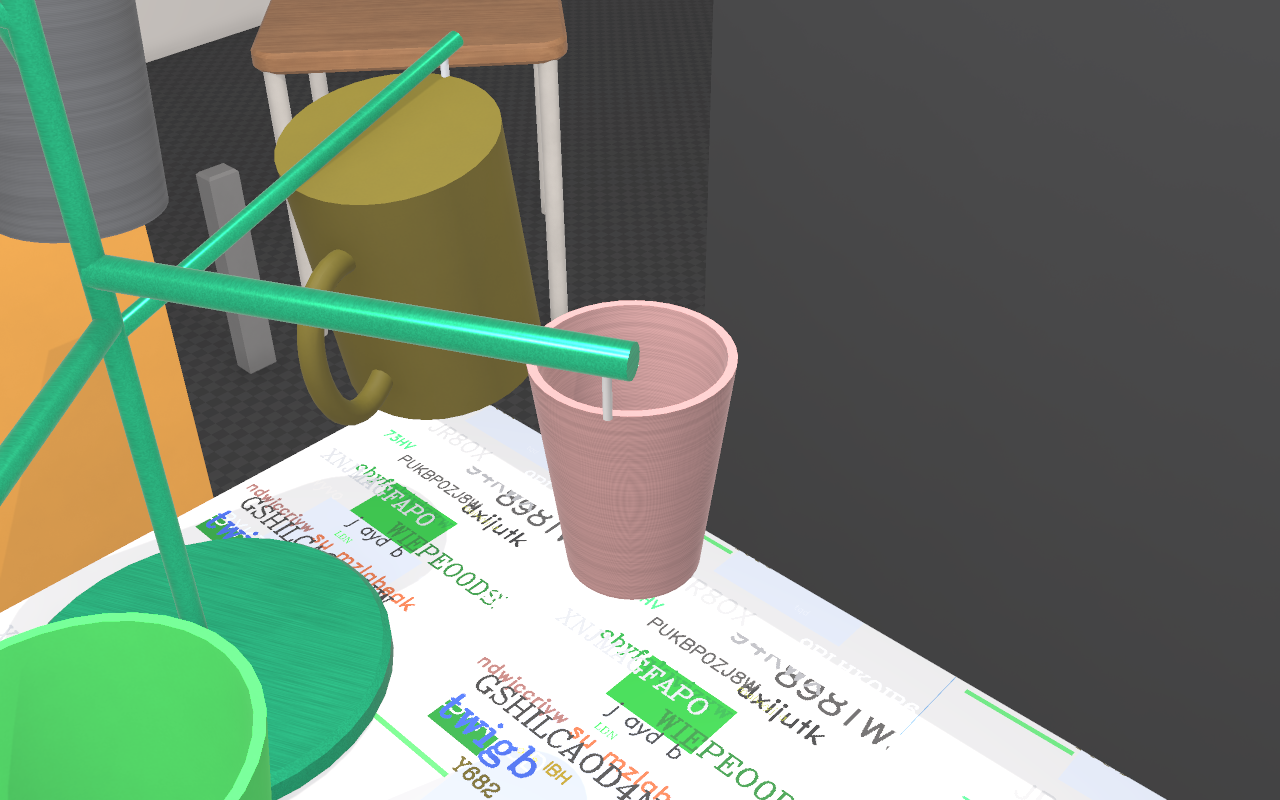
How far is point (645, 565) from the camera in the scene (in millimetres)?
421

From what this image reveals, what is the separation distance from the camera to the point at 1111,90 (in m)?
0.619

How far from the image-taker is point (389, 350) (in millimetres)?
508

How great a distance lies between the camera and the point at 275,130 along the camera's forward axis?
6.033 ft

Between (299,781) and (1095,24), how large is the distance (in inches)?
19.03

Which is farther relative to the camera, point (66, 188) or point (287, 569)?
point (287, 569)

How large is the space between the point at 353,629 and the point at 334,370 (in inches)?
58.44

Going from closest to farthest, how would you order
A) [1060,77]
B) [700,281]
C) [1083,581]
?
1. [1060,77]
2. [1083,581]
3. [700,281]

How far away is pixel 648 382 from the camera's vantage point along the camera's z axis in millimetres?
441

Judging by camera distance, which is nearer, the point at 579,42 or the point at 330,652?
the point at 330,652

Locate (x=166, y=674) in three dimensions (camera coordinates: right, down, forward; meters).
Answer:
(-0.122, 0.071, 0.334)

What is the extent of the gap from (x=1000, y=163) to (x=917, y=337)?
12.7 centimetres

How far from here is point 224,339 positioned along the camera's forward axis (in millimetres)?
2034

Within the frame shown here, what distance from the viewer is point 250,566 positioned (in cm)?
55.6

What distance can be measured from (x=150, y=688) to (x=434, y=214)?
0.650ft

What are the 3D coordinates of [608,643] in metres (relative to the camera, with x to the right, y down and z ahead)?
(-0.013, 0.101, 0.537)

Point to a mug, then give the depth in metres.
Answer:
[411, 243], 0.469 metres

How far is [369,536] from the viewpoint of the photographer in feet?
1.943
